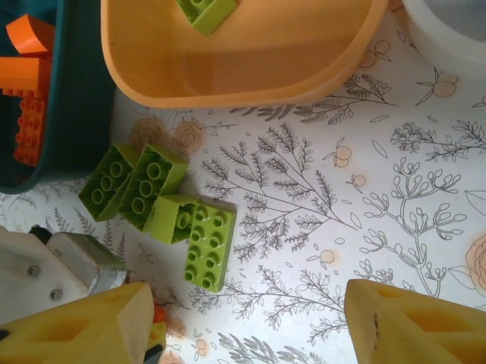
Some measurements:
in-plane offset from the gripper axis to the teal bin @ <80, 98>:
Left: 127 millimeters / up: 34 millimeters.
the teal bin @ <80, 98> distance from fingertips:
209 millimeters.
